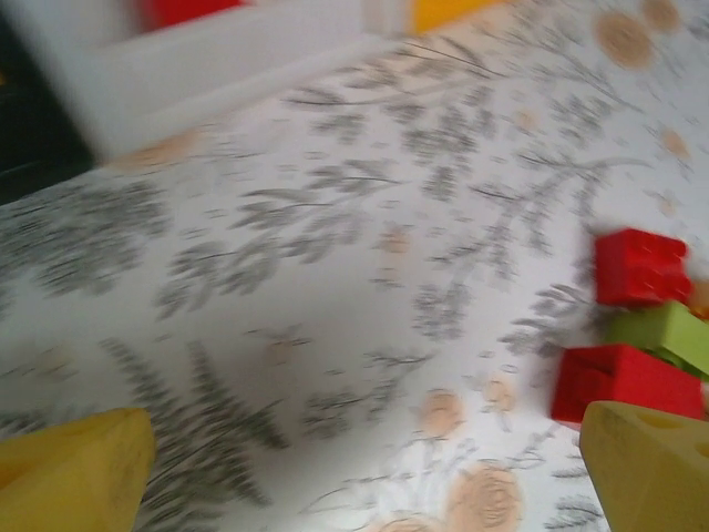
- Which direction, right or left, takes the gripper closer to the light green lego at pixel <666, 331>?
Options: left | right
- right
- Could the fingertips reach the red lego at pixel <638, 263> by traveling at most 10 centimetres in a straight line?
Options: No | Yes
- No
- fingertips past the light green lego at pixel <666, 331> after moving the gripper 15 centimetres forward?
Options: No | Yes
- Yes
